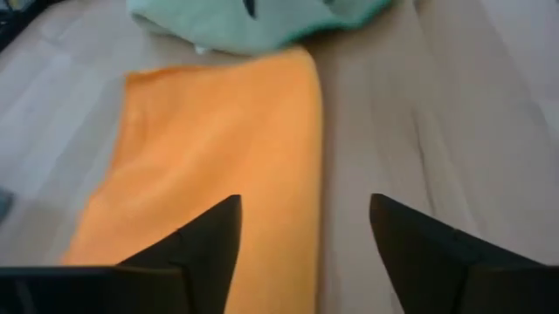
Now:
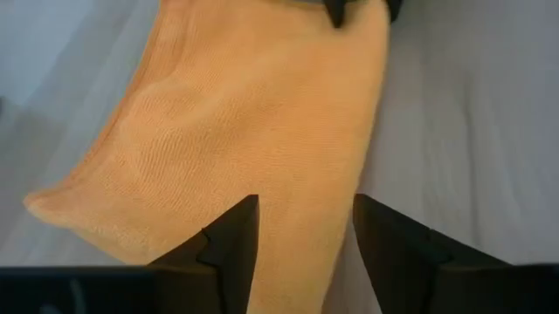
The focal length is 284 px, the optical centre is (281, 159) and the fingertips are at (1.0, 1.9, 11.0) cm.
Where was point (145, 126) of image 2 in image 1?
[124, 199]
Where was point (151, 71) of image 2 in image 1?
[124, 154]
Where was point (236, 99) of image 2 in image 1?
[194, 167]
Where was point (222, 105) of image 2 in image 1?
[183, 172]
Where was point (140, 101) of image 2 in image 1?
[118, 180]
